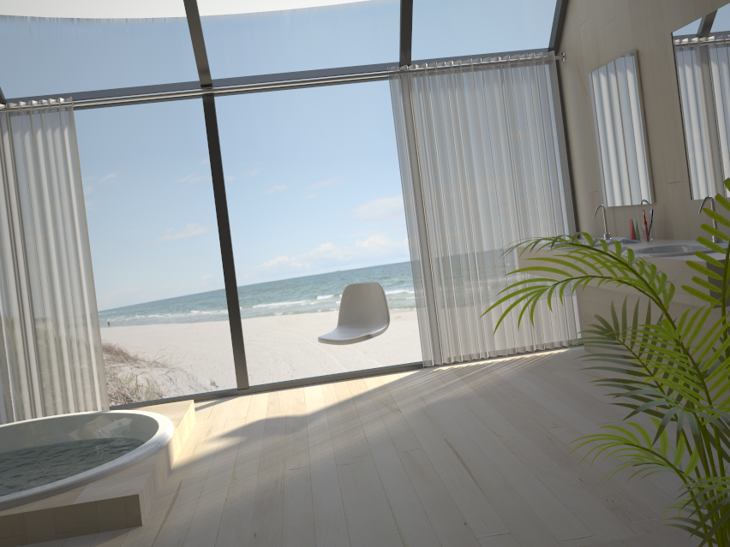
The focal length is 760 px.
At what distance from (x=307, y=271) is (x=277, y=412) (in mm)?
10944

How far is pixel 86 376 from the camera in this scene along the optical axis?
16.6 feet

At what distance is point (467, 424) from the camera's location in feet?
12.7

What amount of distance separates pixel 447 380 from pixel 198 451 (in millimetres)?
1661

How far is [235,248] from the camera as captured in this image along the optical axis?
15295mm

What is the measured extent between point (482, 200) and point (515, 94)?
2.58 ft

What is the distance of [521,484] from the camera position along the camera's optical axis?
2.96 m

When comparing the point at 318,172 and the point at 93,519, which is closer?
the point at 93,519

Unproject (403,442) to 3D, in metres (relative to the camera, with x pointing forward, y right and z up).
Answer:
(3.69, 0.18, -0.81)

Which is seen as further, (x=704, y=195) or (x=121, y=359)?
(x=121, y=359)

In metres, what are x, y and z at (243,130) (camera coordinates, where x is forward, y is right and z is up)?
(15.21, -2.45, 2.89)

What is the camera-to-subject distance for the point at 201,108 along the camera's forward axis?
15036mm

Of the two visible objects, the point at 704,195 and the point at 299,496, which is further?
the point at 704,195

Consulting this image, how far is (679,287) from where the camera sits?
3014 mm

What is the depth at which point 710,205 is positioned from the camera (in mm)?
3649

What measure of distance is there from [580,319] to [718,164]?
200 centimetres

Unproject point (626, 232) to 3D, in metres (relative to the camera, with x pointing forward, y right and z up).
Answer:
(4.63, 1.61, 0.25)

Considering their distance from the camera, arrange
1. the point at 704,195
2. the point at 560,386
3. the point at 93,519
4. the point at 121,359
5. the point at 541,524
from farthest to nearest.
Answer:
the point at 121,359
the point at 560,386
the point at 704,195
the point at 93,519
the point at 541,524

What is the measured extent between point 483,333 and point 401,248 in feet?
33.7

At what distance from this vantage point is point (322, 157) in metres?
15.4

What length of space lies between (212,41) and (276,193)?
10.9 ft

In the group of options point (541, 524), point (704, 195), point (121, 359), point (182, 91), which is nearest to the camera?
point (541, 524)

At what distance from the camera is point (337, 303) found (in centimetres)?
1559
